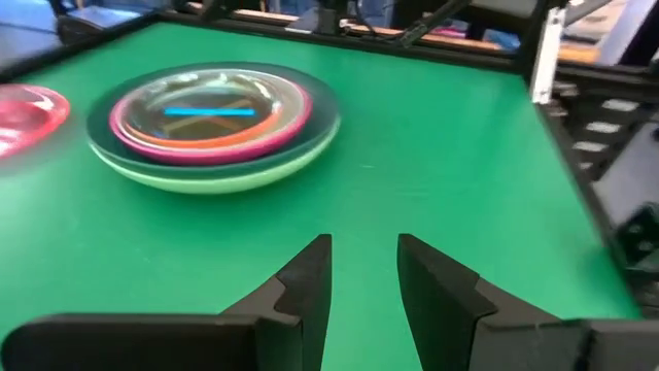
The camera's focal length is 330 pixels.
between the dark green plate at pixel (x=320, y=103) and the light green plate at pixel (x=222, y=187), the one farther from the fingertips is the dark green plate.
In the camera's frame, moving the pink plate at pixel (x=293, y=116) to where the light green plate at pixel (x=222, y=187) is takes 0.05 m left, 0.07 m down and 0.06 m back.
